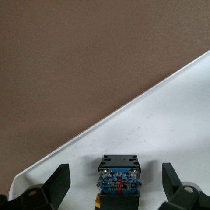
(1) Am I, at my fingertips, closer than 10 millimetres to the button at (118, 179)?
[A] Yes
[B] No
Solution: B
